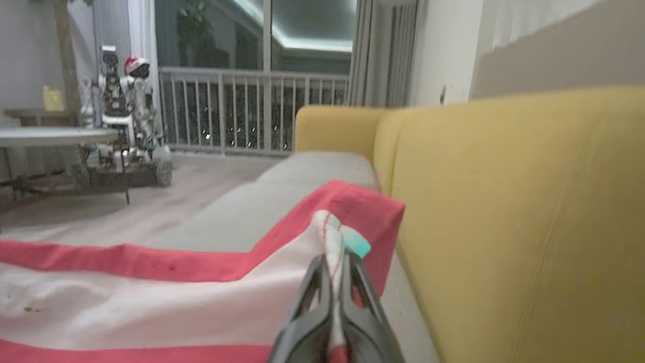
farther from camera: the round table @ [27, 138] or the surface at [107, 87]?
The surface at [107, 87]
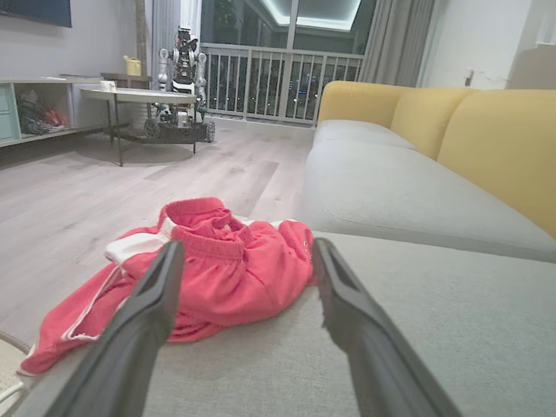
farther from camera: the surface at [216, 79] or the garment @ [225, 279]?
The surface at [216, 79]
